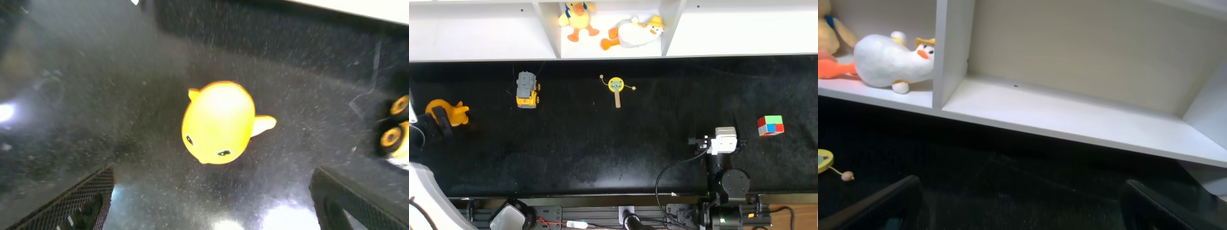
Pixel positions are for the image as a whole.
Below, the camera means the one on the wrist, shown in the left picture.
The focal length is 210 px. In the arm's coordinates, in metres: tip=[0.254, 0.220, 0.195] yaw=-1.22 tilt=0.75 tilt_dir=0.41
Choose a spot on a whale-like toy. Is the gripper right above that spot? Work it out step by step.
Whale-like toy: at (220, 122)
Where the gripper would land: (216, 182)
Error right in the picture ≈ 0.007 m
Error up in the picture ≈ 0.048 m
Picture right, in the arm's axes = (cos(yaw), sin(yaw)) = (cos(-1.22), sin(-1.22)) = (0.344, -0.939)
Picture up, in the arm's axes = (-sin(yaw), cos(yaw)) = (0.939, 0.344)
Move = error right × picture right + error up × picture up = 0.007 × (0.344, -0.939) + 0.048 × (0.939, 0.344) = (0.047, 0.010) m
Target = tip + move = (0.254, 0.220) + (0.047, 0.010) = (0.301, 0.230) m
Distance to move = √(0.047² + 0.010²) = 0.048 m
Lined up (within 0.02 m)? 0.048 ≥ 0.02, so no
